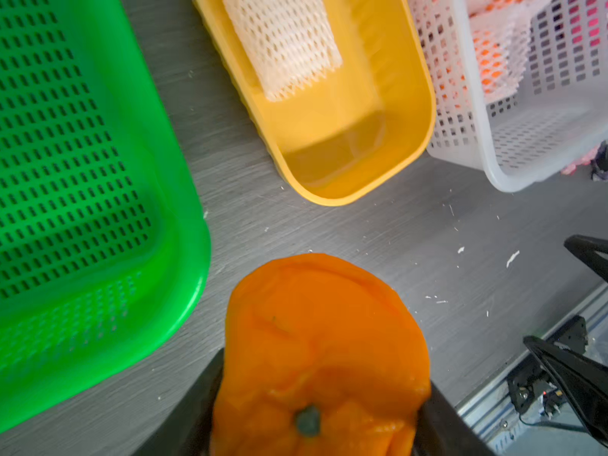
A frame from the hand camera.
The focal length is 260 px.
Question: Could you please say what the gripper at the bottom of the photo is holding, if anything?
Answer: It appears to be holding a rounded orange object that looks like an orange, with a small dark green spot on it.

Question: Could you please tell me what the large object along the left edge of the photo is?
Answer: It is a green plastic basket with small holes in it.

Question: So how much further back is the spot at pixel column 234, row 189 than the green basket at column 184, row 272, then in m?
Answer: 0.092 meters

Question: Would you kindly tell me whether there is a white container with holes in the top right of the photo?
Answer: Yes, there is a white container with holes in the top right.

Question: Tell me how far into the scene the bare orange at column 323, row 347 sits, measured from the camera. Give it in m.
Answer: 0.065 meters

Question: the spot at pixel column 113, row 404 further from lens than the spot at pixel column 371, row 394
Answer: yes

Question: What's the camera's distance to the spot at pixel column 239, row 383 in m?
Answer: 0.063 meters

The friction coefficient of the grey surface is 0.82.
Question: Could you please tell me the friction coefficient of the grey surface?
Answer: The friction coefficient of the grey surface is 0.82.

